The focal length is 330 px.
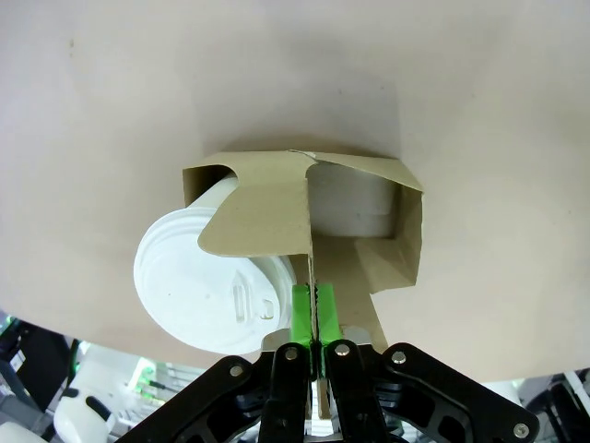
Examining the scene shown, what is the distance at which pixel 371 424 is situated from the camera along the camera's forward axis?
74 millimetres

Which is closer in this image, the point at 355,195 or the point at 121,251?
the point at 355,195

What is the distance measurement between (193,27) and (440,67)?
23.0cm

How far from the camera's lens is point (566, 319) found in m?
0.370

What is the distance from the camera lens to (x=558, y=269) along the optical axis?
1.102 feet

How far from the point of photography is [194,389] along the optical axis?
9.1cm

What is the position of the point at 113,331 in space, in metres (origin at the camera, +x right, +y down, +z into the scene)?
(-0.265, 0.154, 0.424)

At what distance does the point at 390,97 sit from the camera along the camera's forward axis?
27.8cm

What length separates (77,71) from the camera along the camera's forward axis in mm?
280

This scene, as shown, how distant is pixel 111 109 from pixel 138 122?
3.7 cm

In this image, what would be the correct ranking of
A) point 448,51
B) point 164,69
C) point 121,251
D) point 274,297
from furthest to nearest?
point 121,251
point 164,69
point 448,51
point 274,297

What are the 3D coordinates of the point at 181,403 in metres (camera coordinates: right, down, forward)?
(-0.034, 0.052, 0.085)

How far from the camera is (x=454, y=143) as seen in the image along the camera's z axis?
0.290m

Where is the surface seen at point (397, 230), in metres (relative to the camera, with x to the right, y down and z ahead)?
(0.103, 0.004, 0.324)

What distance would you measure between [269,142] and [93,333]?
15.62 inches

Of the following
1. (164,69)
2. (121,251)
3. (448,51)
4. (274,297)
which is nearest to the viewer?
(274,297)

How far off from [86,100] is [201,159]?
15.2 cm

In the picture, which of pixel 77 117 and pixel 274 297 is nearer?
pixel 274 297

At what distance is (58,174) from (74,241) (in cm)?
8.9

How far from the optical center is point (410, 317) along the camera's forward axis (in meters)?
0.374

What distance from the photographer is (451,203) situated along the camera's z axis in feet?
1.031

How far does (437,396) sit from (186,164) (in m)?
0.298

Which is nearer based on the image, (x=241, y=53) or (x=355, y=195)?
(x=241, y=53)
